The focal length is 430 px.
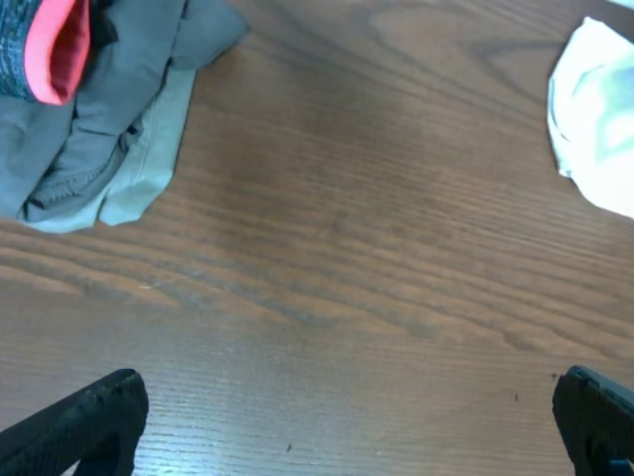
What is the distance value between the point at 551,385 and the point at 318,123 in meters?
0.277

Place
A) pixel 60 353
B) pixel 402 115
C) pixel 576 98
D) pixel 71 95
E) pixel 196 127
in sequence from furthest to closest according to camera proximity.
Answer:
1. pixel 576 98
2. pixel 402 115
3. pixel 196 127
4. pixel 60 353
5. pixel 71 95

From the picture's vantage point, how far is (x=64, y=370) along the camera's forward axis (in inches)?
10.83

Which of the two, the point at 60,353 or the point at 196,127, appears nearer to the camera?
the point at 60,353

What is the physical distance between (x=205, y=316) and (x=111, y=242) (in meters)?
0.078

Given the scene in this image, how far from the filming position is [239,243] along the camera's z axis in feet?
1.001

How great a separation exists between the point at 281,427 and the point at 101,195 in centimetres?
18.8

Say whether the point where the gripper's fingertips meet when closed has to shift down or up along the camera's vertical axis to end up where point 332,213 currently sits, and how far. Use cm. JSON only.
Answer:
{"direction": "up", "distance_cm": 5.2}

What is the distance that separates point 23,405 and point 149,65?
0.726 feet

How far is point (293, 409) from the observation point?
0.960 feet

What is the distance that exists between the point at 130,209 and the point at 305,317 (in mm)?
136

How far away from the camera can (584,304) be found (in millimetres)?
343

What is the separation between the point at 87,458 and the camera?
0.083 m

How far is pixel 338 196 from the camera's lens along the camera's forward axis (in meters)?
0.323

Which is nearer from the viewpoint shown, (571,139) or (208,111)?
(208,111)

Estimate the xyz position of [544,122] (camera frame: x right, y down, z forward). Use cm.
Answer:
(20.5, -10.4, 36.7)

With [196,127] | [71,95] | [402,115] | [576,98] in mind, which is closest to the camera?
[71,95]

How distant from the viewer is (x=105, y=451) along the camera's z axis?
0.086m

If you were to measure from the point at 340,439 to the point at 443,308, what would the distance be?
0.395 ft

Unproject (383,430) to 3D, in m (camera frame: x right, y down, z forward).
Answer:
(0.048, 0.136, 0.300)

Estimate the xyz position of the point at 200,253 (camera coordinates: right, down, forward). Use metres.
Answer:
(-0.079, 0.010, 0.300)

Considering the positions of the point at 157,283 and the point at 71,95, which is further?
the point at 157,283

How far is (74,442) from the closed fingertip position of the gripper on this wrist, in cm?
5.2

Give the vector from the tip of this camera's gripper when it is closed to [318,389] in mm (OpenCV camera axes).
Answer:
(-5, 71, 203)

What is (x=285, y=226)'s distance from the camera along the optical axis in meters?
0.313

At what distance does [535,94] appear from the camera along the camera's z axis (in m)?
0.370

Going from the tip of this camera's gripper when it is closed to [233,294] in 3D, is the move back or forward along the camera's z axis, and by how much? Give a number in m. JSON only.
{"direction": "forward", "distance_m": 0.204}
